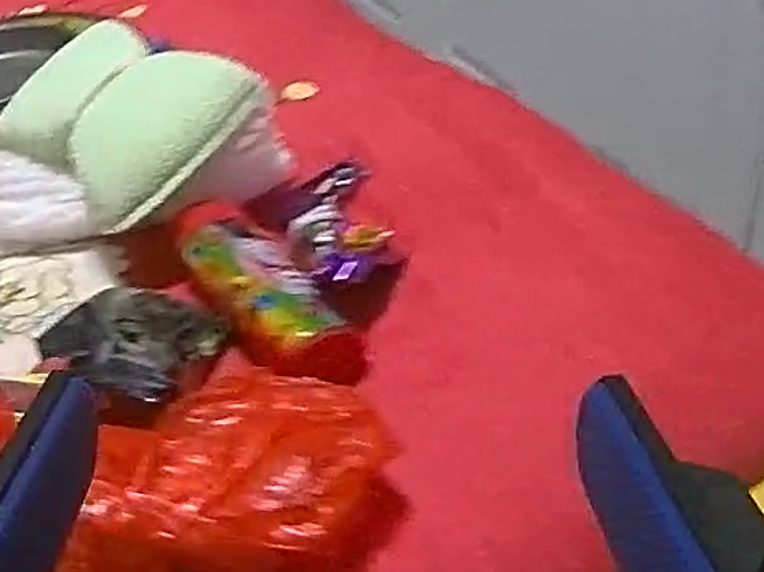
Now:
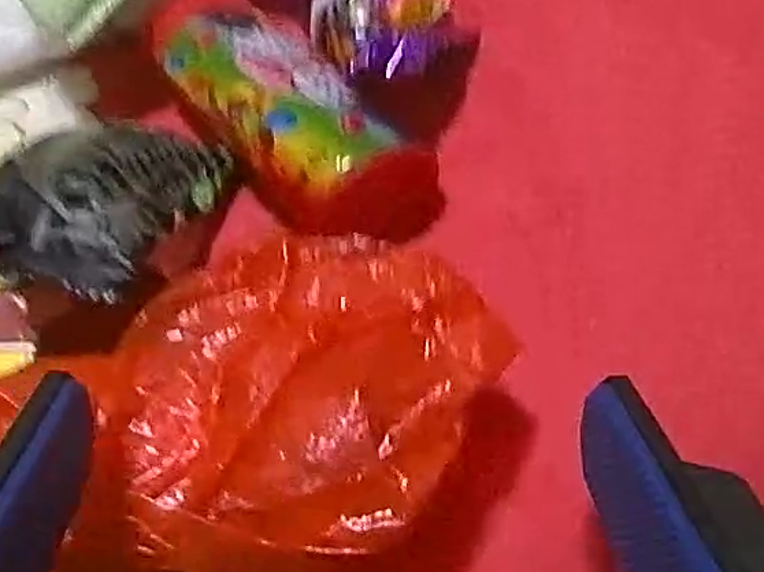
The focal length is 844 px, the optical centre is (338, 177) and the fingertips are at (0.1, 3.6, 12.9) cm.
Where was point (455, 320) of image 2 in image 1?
[366, 426]
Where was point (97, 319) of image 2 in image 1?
[141, 409]
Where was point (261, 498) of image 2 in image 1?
[240, 511]
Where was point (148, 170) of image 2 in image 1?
[176, 323]
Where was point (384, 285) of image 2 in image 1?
[324, 403]
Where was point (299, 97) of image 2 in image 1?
[278, 288]
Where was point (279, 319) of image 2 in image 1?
[260, 416]
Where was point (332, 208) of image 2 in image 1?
[293, 361]
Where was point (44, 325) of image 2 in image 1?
[108, 407]
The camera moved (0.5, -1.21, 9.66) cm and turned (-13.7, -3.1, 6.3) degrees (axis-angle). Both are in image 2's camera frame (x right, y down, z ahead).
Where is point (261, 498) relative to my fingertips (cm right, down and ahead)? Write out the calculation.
In image 1: (240, 511)
Lens distortion: too large to triangulate
Estimated depth ~ 11.9 cm
Right of the camera ~ -1.1 cm
Down from the camera ~ 4.8 cm
From the fingertips = (right, down, depth) - fingertips = (-1.1, 4.8, 11.9) - (0.1, 3.6, 12.9) = (-1.2, 1.2, -1.0) cm
Between the fingers? yes
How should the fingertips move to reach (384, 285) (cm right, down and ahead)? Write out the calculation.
In image 1: (324, 403)
Lens distortion: too large to triangulate
Estimated depth ~ 14.0 cm
Right of the camera = (x - centre x) * depth / focal length = (384 - 338) * 14.0 / 844 = 0.8 cm
Down from the camera = (y - centre y) * depth / focal length = (285 - 177) * 14.0 / 844 = 1.8 cm
From the fingertips = (right, down, depth) - fingertips = (0.8, 1.8, 14.0) - (0.1, 3.6, 12.9) = (0.7, -1.8, 1.1) cm
Between the fingers? no
